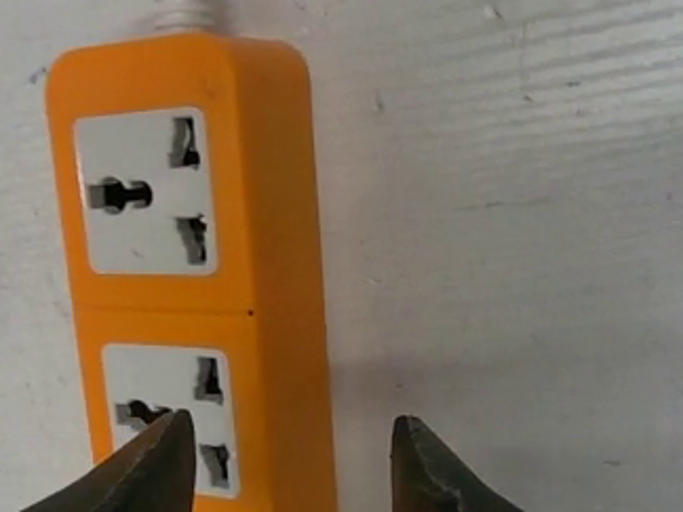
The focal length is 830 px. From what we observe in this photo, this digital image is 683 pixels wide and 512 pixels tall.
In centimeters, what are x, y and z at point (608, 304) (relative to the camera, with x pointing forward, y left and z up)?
(16.9, -5.4, -1.0)

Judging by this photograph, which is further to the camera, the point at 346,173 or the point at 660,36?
the point at 346,173

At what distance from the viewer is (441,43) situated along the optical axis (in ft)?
0.576

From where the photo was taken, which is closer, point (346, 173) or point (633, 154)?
point (633, 154)

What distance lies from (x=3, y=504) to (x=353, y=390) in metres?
0.132

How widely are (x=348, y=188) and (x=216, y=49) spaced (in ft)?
0.145

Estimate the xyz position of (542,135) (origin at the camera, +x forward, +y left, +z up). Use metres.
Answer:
(0.170, -0.040, 0.024)

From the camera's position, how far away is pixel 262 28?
0.191m

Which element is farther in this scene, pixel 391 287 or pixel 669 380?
pixel 391 287

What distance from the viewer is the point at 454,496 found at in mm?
103

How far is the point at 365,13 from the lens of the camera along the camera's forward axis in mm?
181

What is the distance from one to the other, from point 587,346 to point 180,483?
0.291 feet

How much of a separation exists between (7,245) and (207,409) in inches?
3.76

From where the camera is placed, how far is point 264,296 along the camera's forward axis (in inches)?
6.72

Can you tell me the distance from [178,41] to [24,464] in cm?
14.8

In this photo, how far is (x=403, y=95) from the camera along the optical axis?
0.180 metres

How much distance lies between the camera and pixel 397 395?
0.626 ft

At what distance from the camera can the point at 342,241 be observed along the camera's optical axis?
0.191m

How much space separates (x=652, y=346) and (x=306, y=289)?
74 mm

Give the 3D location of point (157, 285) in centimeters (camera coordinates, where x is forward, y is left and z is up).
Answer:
(17.7, 4.0, -0.7)

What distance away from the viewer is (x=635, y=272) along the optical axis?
166mm
